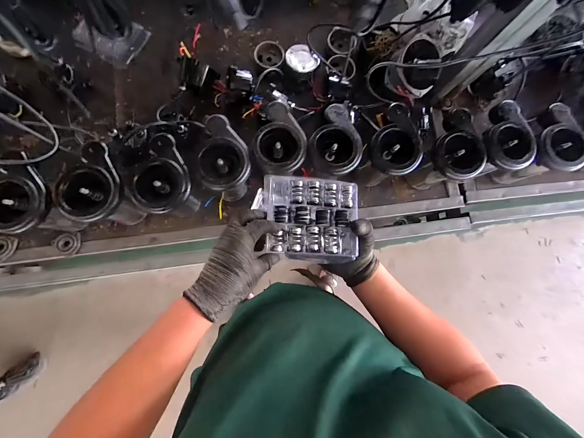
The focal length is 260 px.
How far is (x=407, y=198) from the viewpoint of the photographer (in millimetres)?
780

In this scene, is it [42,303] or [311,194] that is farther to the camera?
[42,303]

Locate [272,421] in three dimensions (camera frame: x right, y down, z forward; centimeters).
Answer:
(-1.8, 18.5, 23.4)

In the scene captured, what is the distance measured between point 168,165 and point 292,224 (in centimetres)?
31.6

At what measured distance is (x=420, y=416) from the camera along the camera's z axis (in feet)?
0.755

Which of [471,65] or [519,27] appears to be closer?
[519,27]

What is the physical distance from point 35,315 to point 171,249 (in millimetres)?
1173

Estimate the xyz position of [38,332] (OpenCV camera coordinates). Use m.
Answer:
(-1.277, 0.573, 1.292)

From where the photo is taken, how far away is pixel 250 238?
365 millimetres

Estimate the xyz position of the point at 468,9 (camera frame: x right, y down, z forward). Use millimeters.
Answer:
(305, -363, 443)

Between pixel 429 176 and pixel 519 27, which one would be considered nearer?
pixel 519 27

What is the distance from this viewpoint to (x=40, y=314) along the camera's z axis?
129.9cm

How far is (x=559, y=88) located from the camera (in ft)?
2.791

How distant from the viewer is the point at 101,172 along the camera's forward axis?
537mm

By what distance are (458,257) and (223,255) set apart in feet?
5.532

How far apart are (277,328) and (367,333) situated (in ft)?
0.427

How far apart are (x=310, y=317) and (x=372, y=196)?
1.572ft

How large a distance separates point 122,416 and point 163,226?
1.627 ft

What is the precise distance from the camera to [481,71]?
709mm

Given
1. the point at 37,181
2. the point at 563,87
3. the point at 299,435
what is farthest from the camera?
the point at 563,87

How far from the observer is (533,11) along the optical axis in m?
0.513

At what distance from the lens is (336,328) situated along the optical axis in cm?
35.8

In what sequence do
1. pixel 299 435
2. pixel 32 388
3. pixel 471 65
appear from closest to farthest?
pixel 299 435 < pixel 471 65 < pixel 32 388
